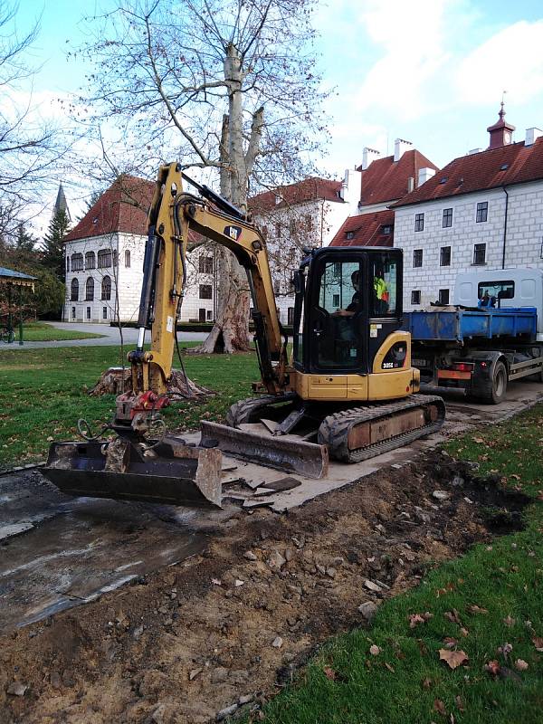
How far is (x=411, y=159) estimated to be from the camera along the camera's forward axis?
5034 cm

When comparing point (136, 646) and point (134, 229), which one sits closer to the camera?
point (136, 646)

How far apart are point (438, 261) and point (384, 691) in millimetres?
40119

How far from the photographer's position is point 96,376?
14.5 metres

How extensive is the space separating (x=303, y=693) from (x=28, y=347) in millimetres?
23945

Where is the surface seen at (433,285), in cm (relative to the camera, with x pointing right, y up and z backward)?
(1148, 540, -4103)

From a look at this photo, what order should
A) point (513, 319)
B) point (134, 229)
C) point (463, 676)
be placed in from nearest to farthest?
point (463, 676) < point (513, 319) < point (134, 229)

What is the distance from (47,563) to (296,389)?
4214 mm

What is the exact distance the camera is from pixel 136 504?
5.70 m

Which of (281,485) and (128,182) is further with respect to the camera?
(128,182)

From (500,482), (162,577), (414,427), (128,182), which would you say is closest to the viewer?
(162,577)

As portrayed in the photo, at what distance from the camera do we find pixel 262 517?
17.5 ft

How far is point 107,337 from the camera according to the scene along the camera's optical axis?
31562mm

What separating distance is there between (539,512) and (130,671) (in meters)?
4.07

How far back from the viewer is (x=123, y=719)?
9.32ft

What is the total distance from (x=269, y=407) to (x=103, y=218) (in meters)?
15.2

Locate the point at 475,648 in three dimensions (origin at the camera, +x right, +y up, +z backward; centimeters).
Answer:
(116, -163, -331)

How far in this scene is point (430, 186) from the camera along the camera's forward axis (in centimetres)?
4097

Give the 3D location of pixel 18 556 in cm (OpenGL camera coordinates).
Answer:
(-198, -152, -455)

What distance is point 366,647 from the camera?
130 inches

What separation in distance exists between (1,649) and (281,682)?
1574 mm

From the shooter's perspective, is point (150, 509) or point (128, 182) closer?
point (150, 509)

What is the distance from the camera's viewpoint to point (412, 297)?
42.0 m
